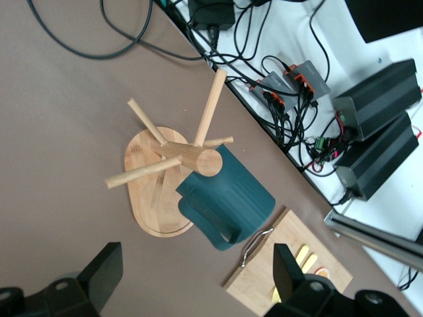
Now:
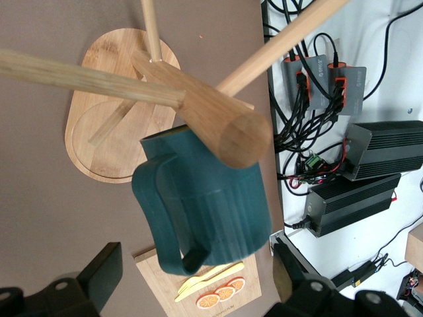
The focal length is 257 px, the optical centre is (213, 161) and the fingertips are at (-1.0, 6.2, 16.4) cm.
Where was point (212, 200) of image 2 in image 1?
[225, 199]
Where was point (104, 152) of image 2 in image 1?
[163, 216]
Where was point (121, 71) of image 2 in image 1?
[149, 159]
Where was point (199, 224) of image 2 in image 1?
[226, 216]
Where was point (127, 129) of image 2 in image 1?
[170, 193]
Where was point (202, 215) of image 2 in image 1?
[225, 211]
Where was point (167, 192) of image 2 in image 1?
[201, 208]
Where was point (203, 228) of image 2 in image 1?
[229, 218]
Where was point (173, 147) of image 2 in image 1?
[191, 183]
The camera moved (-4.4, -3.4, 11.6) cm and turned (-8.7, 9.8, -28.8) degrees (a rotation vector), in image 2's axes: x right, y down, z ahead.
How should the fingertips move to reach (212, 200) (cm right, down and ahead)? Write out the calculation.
Same point in image 1: (225, 199)
Lens distortion: small
Without the rotation = (225, 199) rotated by (8.7, -9.8, 28.8) degrees = (172, 152)
Parallax in y = 152 − 200 = -48 px
Pixels from centre = 152 − 161 = -9 px
Depth = (focal length × move down − pixels from centre × move ahead) ÷ parallax = (257 × (-3.4) − (-9) × 11.6) ÷ (-48) = (-873.8 − (-104.4)) ÷ (-48) = -769.4 ÷ (-48) = 16.0 cm
Right of the camera = (x − centre x) × depth ÷ focal length = (212 − 213) × 16.0 ÷ 257 = -0.1 cm
Down from the camera = (y − centre y) × depth ÷ focal length = (200 − 161) × 16.0 ÷ 257 = 2.4 cm
Offset = (right, down, depth) − fingertips = (-0.1, 2.4, 16.0) − (-1.0, 6.2, 16.4) = (0.9, -3.8, -0.4) cm
Is that point where the fingertips would close? no
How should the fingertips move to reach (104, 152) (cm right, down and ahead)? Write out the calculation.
Same point in image 1: (163, 216)
Lens distortion: small
Without the rotation = (163, 216) rotated by (8.7, -9.8, 28.8) degrees = (106, 136)
Parallax in y = 136 − 152 = -16 px
Pixels from centre = 136 − 161 = -25 px
Depth = (focal length × move down − pixels from centre × move ahead) ÷ parallax = (257 × (-3.4) − (-25) × 11.6) ÷ (-16) = (-873.8 − (-290)) ÷ (-16) = -583.8 ÷ (-16) = 36.5 cm
Right of the camera = (x − centre x) × depth ÷ focal length = (104 − 213) × 36.5 ÷ 257 = -15.5 cm
Down from the camera = (y − centre y) × depth ÷ focal length = (152 − 161) × 36.5 ÷ 257 = -1.3 cm
Offset = (right, down, depth) − fingertips = (-15.5, -1.3, 36.5) − (-1.0, 6.2, 16.4) = (-14.5, -7.5, 20.1) cm
Is that point where the fingertips would close? no
